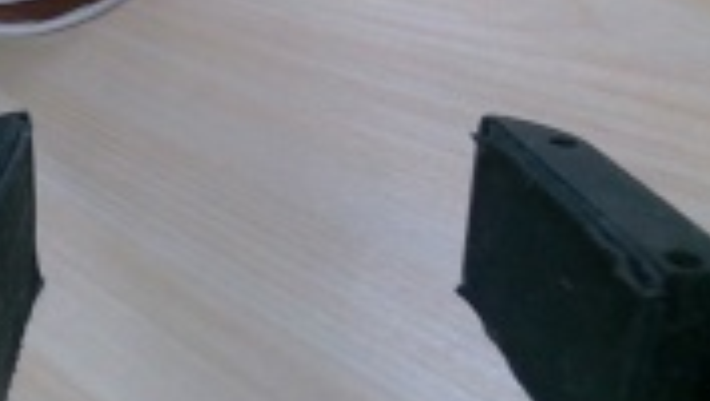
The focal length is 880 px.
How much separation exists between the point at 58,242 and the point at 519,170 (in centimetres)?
13.7

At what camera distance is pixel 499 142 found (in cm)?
10.1

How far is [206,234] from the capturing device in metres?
0.196

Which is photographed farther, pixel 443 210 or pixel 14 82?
pixel 14 82

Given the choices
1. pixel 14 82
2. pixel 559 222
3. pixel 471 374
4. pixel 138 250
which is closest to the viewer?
pixel 559 222

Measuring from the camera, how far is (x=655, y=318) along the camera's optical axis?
0.078m

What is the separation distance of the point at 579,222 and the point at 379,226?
0.106 m

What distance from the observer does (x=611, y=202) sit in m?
0.088

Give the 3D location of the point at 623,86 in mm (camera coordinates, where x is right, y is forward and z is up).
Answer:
(56, 199, 25)

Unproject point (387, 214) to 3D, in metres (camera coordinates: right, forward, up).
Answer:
(0.006, 0.192, -0.003)

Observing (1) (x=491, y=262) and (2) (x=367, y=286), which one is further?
(2) (x=367, y=286)

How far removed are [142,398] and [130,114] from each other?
7.4 cm

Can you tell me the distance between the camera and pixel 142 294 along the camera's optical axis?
191 mm

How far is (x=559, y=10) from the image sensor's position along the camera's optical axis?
21.1 centimetres

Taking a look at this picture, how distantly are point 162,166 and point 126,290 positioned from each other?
0.032 meters

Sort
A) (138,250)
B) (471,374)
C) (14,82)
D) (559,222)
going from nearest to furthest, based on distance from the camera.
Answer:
(559,222), (471,374), (138,250), (14,82)

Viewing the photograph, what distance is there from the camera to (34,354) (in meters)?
0.188

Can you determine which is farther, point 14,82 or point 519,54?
point 14,82

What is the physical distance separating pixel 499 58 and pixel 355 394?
0.274 ft

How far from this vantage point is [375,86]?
20.9 cm

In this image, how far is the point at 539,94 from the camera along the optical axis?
0.201 m

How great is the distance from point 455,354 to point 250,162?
6.3cm

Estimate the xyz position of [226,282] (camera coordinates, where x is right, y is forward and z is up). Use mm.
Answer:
(-28, 190, -18)
